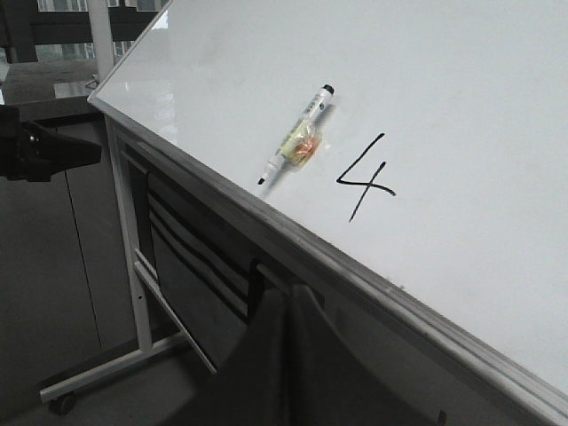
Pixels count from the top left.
Which is further off, pixel (93, 257) or pixel (432, 373)?
pixel (93, 257)
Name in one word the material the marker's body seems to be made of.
Plastic
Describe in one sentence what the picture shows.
A marker appears to be taped to a tilted white board beside a handwritten number 4, with a metal stand and dark gripper parts also in view.
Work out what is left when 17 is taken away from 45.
28 is left
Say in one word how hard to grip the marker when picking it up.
Gently
